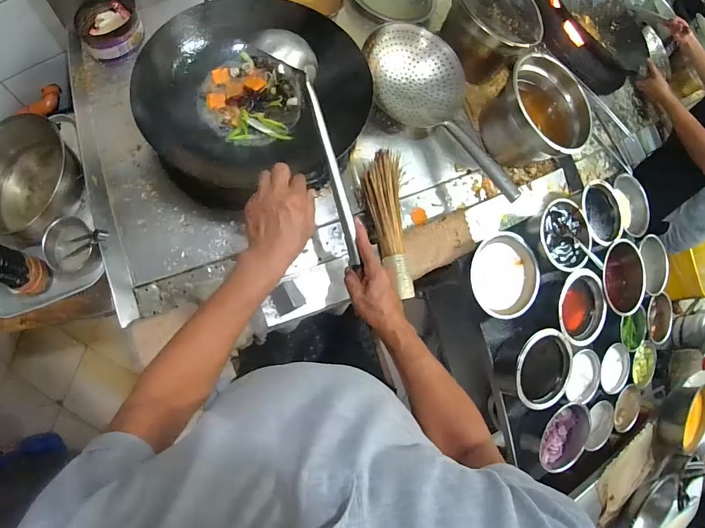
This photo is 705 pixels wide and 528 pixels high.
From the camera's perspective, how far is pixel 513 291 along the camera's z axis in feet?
2.667

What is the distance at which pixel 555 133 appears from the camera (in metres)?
0.855

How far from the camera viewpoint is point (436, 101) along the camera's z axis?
0.834 m

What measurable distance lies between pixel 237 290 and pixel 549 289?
0.735 metres

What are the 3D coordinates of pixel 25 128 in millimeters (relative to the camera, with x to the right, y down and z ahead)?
(-744, -301, 653)

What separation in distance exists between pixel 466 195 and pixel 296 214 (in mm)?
528

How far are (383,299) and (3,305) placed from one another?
79.5 centimetres

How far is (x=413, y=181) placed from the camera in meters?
0.852

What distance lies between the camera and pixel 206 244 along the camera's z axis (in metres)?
0.750

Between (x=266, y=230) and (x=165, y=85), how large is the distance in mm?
340

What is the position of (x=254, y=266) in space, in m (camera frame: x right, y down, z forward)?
(-0.118, 0.003, 0.478)

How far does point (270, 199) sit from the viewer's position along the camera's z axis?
49.3 cm

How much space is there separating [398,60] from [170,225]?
61.8 centimetres

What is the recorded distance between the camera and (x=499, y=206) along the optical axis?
0.861 metres

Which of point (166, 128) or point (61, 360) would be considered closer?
point (166, 128)

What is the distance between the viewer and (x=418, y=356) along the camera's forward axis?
54.1cm

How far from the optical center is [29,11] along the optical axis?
25.94 inches

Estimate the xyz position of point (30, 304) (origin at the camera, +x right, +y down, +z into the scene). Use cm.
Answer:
(-67.7, 11.3, 65.2)

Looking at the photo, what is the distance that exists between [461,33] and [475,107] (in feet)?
0.633
